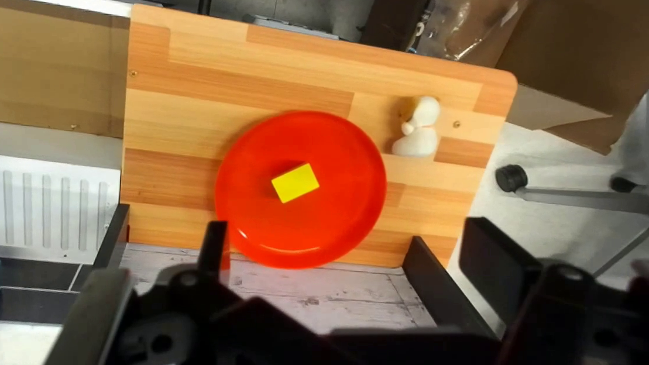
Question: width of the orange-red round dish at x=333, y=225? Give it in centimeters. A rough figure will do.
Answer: Looks like 18 cm.

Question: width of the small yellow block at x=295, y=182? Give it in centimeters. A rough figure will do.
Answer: Looks like 3 cm.

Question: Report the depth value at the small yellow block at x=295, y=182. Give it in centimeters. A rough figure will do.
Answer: Estimated at 44 cm.

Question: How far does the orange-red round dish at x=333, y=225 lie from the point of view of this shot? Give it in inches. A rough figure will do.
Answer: Approximately 19 in.

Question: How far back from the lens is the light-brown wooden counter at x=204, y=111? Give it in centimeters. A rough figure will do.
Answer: I'd say 43 cm.

